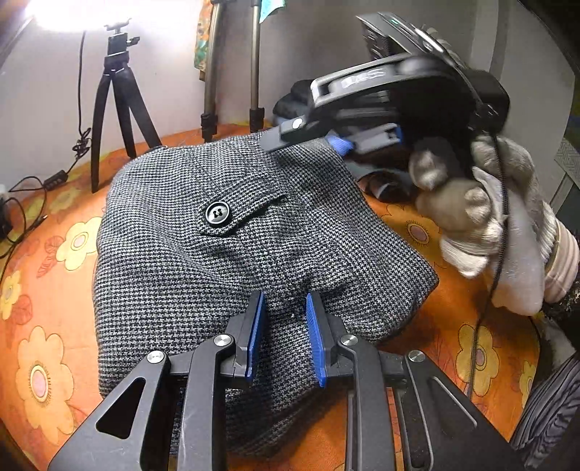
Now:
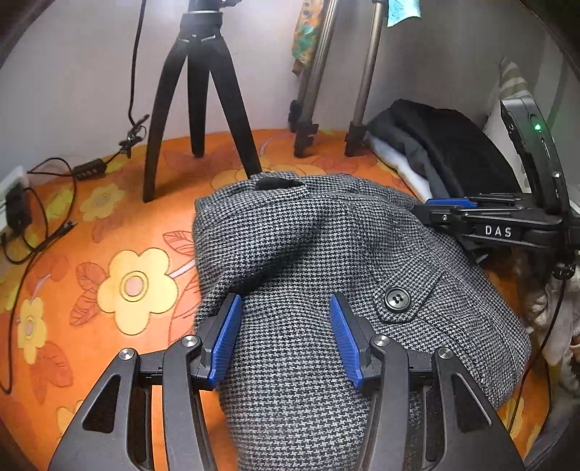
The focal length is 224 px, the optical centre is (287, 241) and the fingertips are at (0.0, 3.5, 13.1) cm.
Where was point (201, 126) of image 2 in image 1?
[130, 135]
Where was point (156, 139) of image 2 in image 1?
[96, 145]
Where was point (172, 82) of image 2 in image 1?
[102, 105]
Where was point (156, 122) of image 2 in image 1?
[95, 133]
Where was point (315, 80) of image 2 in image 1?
[210, 82]
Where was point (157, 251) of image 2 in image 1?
[96, 218]
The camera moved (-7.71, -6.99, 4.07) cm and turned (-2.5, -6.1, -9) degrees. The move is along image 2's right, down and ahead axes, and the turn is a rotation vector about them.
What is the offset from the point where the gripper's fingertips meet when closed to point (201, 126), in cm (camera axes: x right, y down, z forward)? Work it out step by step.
In image 1: (130, 135)
Lens distortion: too large to triangulate
Depth ≈ 20.4 cm
Right of the camera ≈ -9.2 cm
Down from the camera ≈ -12.2 cm
Offset = (right, down, depth) − fingertips = (-9.2, -12.2, 20.4) − (0.0, 3.5, 13.1) = (-9.2, -15.7, 7.3) cm
Between the fingers? no
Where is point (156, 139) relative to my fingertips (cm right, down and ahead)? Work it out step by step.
In image 1: (96, 145)
Lens distortion: too large to triangulate
Depth ≈ 15.3 cm
Right of the camera ≈ -11.1 cm
Down from the camera ≈ -8.7 cm
Offset = (right, down, depth) − fingertips = (-11.1, -8.7, 15.3) − (0.0, 3.5, 13.1) = (-11.1, -12.2, 2.2) cm
Between the fingers? no
